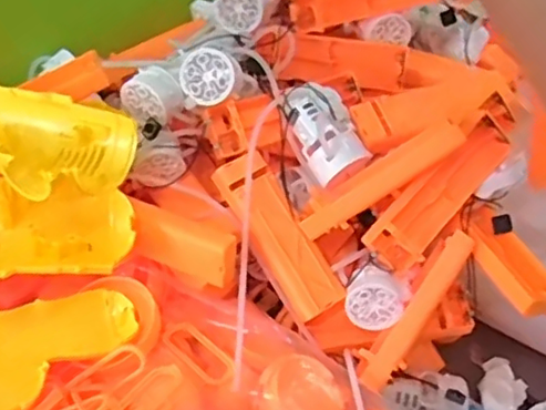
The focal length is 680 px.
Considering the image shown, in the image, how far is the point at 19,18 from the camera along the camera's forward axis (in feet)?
2.151

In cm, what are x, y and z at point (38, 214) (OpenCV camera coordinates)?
(-13.8, 0.6, 39.8)

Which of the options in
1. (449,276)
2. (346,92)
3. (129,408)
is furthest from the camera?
(346,92)

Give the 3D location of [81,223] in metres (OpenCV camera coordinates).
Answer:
(-0.117, 0.011, 0.412)

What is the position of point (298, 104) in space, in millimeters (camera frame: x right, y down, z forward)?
(16, -64, 434)

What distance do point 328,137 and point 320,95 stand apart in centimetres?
3.7

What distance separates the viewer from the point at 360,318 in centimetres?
41.6

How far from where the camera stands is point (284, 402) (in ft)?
1.201

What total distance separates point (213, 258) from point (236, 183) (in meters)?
0.052

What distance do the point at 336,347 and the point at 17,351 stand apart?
0.624 ft

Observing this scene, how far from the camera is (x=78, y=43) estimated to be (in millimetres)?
666

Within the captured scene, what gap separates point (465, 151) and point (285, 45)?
145mm

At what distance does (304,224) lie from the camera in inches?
16.58

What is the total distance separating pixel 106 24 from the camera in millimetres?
661

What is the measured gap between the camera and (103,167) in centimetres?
39.2

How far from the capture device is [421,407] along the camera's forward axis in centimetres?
41.8

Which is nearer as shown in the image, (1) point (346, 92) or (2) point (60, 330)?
(2) point (60, 330)

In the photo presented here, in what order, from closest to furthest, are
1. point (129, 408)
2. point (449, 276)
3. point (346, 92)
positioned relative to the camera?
point (129, 408) < point (449, 276) < point (346, 92)

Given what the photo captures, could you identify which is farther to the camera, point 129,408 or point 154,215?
point 154,215

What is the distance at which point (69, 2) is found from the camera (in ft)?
2.151

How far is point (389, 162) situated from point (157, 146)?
0.144m

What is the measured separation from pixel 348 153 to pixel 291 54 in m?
0.101

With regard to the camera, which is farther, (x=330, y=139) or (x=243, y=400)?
(x=330, y=139)
